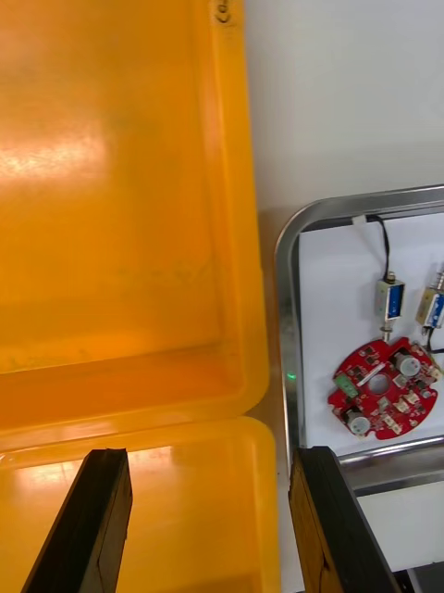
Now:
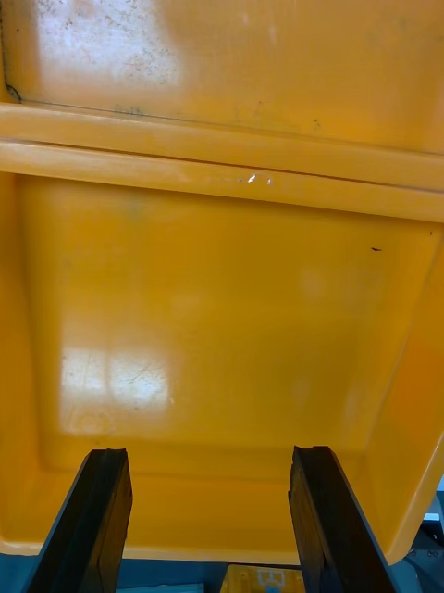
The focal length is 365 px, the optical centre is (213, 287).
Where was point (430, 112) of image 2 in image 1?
[174, 321]
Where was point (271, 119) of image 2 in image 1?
[44, 360]
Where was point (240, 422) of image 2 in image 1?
[123, 579]
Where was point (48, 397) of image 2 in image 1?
out of view
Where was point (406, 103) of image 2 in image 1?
[150, 320]
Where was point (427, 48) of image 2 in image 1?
[149, 281]
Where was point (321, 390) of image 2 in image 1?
[183, 537]
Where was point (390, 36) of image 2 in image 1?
[114, 281]
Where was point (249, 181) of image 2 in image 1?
out of view
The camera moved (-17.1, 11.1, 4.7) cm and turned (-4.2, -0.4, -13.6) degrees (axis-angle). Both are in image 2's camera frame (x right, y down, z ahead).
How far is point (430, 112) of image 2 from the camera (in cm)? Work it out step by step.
Match in image 1: (174, 321)
Lens distortion: small
Without the rotation = (174, 321) rotated by (4.2, 0.4, 13.6) degrees = (173, 285)
Disparity in x = 173 − 430 = -257 px
Pixels from centre = 173 − 213 = -40 px
Depth = (focal length × move right − pixels from centre × move ahead) ÷ disparity = (365 × (-17.1) − (-40) × 4.7) ÷ (-257) = (-6241.5 − (-188)) ÷ (-257) = -6053.5 ÷ (-257) = 23.6 cm
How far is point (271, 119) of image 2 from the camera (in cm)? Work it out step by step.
Match in image 1: (44, 360)
Lens distortion: small
Without the rotation = (44, 360) rotated by (4.2, 0.4, 13.6) degrees = (39, 292)
Disparity in x = 39 − 271 = -232 px
Pixels from centre = 39 − 213 = -174 px
Depth = (focal length × move right − pixels from centre × move ahead) ÷ disparity = (365 × (-17.1) − (-174) × 4.7) ÷ (-232) = (-6241.5 − (-817.8)) ÷ (-232) = -5423.7 ÷ (-232) = 23.4 cm
